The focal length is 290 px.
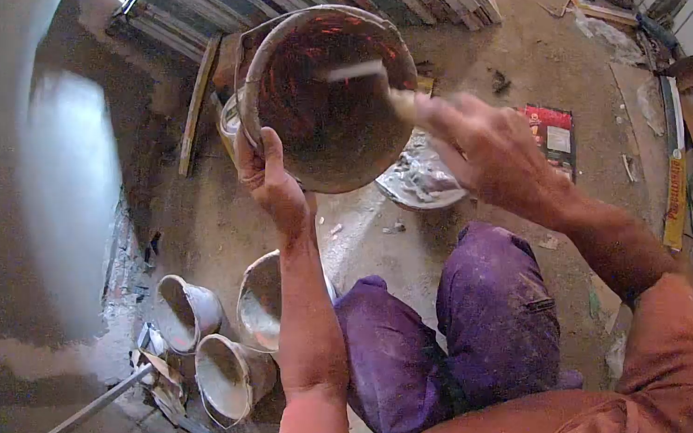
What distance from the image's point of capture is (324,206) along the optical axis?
817mm

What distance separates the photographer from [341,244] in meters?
0.775

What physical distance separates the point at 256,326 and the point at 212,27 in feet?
3.533

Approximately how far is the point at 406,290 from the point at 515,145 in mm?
554

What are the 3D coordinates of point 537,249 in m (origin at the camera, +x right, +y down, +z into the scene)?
(0.450, 0.084, 0.568)

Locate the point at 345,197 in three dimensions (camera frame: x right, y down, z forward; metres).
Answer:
(-0.002, -0.052, 0.805)

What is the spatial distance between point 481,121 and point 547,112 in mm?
631

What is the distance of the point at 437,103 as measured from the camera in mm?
239

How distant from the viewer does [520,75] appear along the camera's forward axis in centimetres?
67.3

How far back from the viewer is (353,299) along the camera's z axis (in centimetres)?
39.6

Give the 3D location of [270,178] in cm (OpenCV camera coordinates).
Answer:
(-8.2, -4.1, 30.3)

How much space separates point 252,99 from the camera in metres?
0.277

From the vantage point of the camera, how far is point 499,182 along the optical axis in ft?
0.741

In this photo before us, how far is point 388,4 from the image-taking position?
0.711m

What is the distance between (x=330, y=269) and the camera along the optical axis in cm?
77.7
